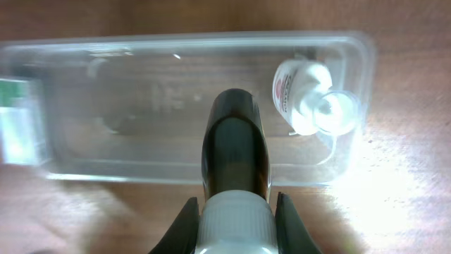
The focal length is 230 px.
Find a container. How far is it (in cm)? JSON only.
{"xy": [116, 94], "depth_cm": 30.2}
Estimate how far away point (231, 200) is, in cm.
7.5
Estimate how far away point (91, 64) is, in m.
0.29
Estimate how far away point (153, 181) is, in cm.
33.9
